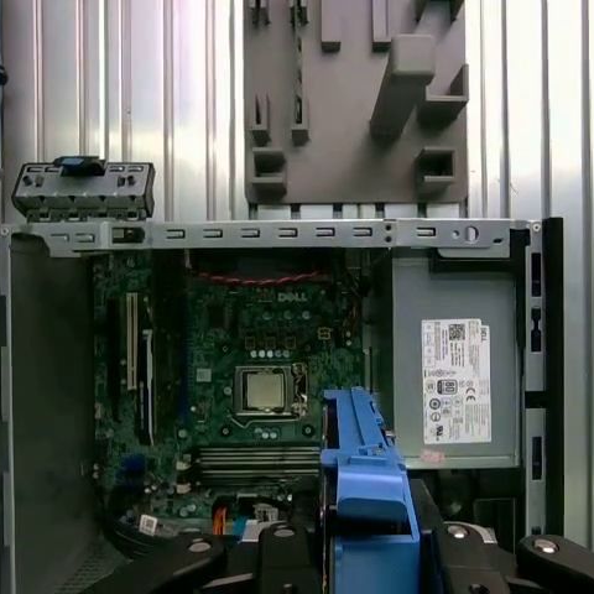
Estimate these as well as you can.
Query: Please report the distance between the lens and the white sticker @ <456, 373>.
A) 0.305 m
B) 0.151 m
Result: A
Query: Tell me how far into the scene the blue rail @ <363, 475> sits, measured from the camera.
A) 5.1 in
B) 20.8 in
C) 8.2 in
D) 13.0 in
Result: A
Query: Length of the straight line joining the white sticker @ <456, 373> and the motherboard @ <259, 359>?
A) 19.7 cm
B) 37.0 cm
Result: A
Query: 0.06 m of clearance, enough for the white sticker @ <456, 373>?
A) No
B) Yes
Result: B
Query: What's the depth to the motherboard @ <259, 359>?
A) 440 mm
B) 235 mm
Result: A
